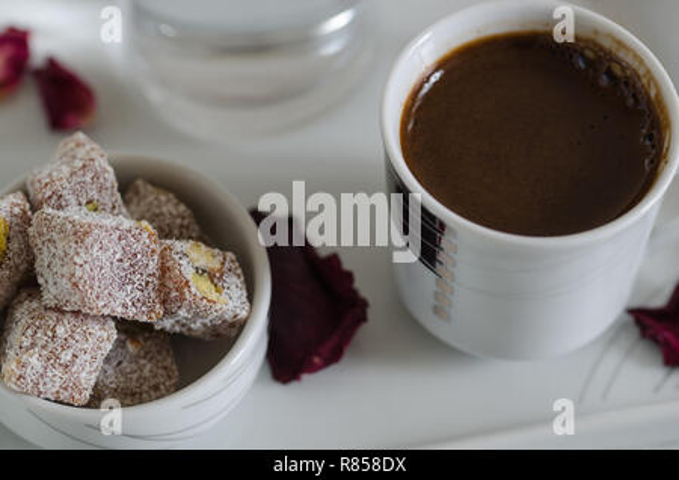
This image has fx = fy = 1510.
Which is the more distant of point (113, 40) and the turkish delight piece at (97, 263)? point (113, 40)
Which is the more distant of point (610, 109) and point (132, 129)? point (132, 129)
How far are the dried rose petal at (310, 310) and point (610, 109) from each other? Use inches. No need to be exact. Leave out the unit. 3
